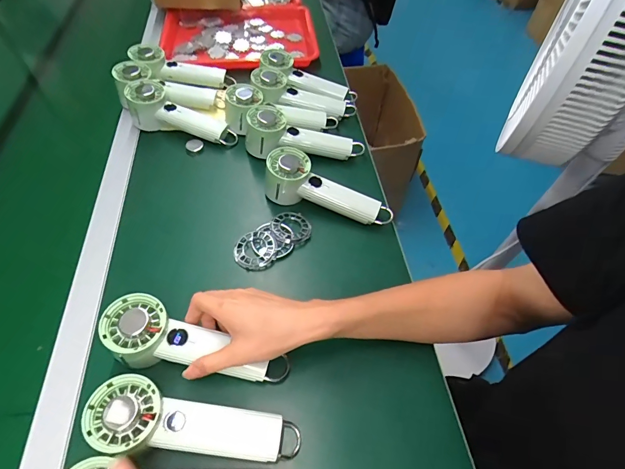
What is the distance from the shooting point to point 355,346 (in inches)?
16.61

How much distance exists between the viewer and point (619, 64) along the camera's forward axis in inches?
12.76

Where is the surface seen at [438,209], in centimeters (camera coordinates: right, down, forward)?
(61.7, -12.5, 179.0)

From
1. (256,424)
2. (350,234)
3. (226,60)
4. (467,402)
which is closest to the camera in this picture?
(256,424)

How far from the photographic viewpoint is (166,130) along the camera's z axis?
64.5 cm

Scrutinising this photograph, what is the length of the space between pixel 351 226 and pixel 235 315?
23.7 centimetres

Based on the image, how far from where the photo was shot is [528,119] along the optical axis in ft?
1.33

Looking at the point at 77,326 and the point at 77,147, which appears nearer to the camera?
the point at 77,326

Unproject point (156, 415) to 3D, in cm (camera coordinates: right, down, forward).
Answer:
(-14.2, 16.4, 33.2)

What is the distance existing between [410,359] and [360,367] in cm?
5.8

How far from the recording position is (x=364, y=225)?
21.01 inches

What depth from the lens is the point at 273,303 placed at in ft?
1.23

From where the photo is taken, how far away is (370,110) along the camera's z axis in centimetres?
157.5

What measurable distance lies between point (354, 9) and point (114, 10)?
3.591 feet

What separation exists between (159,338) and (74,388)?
110mm

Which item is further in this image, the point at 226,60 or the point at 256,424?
the point at 226,60

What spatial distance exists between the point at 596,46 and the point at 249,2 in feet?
2.67

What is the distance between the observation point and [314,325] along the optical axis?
0.36 m

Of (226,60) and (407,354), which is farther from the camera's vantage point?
(226,60)

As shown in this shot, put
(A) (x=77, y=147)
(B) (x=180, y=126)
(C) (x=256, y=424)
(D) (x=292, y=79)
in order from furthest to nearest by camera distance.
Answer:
(A) (x=77, y=147)
(D) (x=292, y=79)
(B) (x=180, y=126)
(C) (x=256, y=424)

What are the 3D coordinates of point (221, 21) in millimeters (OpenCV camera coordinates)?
(-210, -490, 836)

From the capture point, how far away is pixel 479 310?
0.40 metres

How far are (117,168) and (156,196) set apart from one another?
4.09 inches
